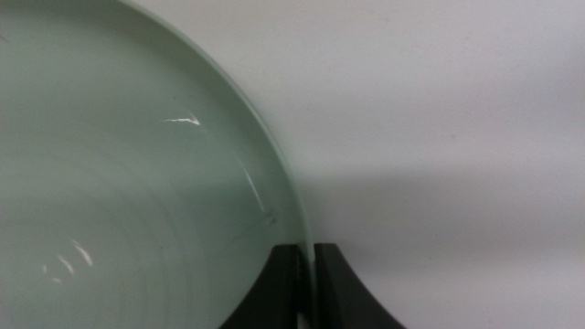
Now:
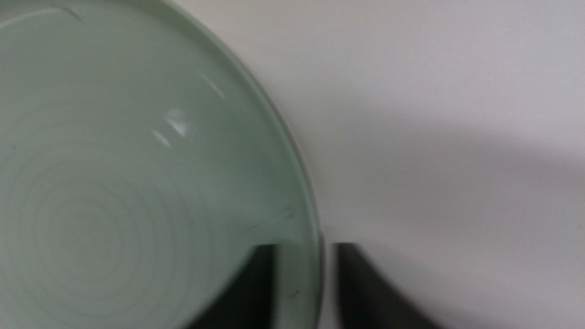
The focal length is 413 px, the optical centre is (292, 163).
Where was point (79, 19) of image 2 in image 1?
out of view
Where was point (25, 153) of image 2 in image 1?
out of view
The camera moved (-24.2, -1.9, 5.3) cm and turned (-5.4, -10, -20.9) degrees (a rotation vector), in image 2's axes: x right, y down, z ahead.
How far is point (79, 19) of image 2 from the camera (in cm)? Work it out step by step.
Same point in image 1: out of view, so can't triangulate
Estimated depth ≈ 14.6 cm
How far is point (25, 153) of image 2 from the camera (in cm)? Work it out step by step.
Same point in image 1: out of view, so can't triangulate
Estimated depth ≈ 15.2 cm
